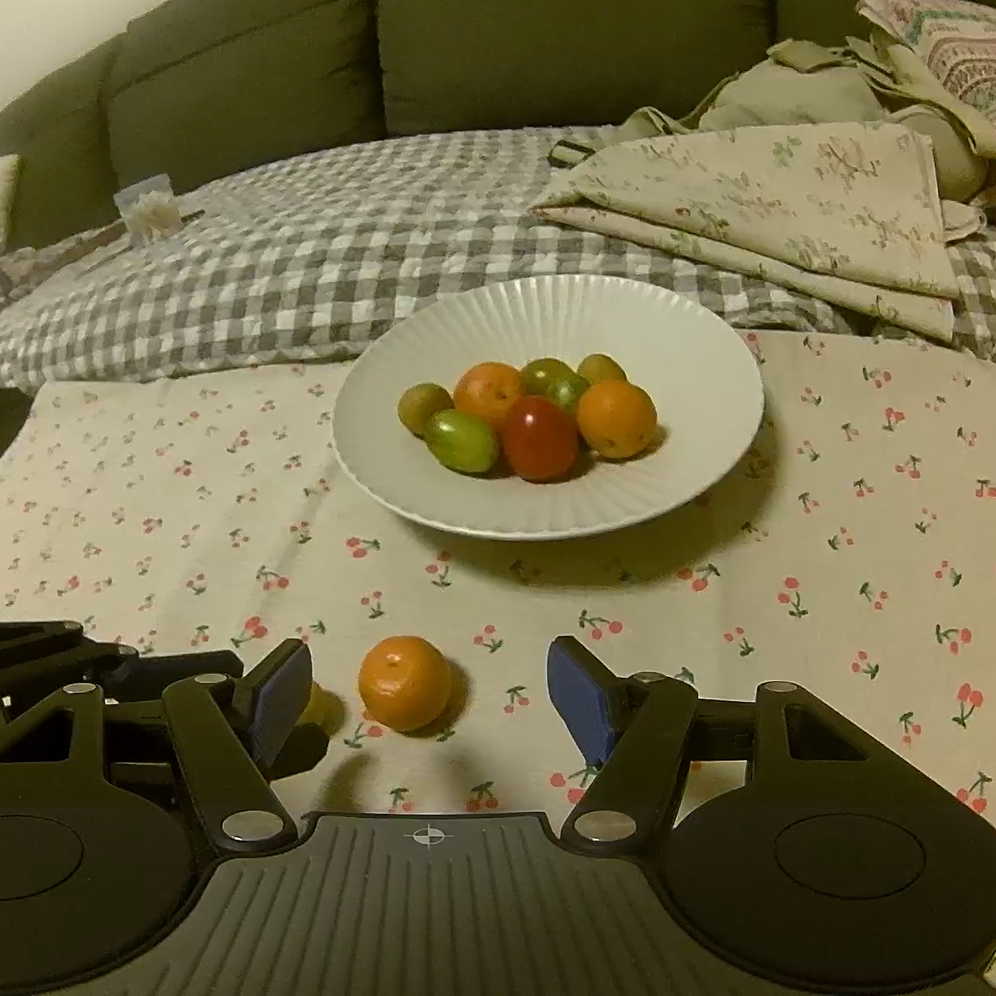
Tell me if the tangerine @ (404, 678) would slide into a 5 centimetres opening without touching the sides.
yes

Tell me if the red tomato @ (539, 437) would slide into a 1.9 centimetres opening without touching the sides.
no

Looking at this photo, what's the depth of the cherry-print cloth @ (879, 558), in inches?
About 8.1 inches.

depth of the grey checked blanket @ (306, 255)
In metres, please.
0.425 metres from the camera.

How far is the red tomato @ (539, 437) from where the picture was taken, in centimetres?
Roughly 26.1 centimetres.

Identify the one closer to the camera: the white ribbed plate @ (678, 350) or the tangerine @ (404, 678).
That's the tangerine.

